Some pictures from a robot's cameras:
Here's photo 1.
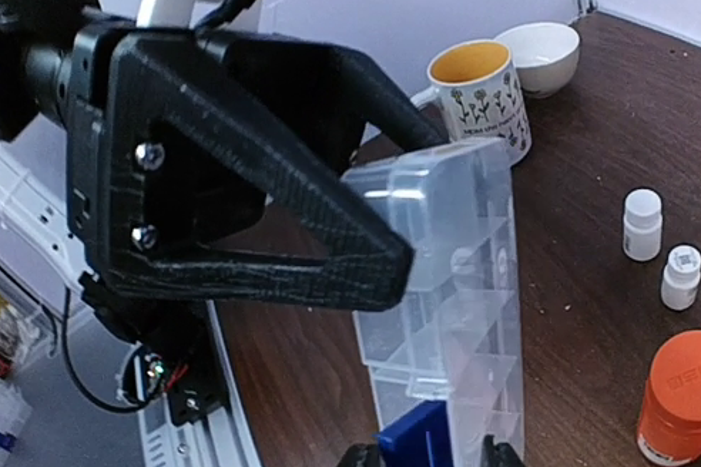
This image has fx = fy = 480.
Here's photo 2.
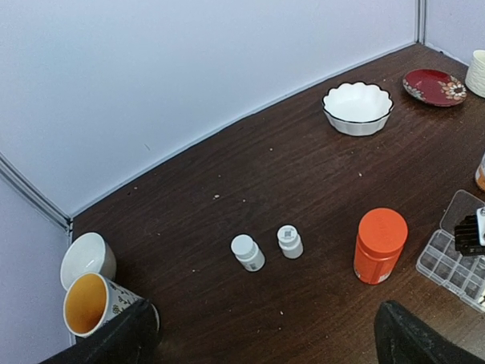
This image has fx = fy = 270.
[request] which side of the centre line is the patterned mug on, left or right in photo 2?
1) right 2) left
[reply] 2) left
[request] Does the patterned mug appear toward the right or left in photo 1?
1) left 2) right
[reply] 2) right
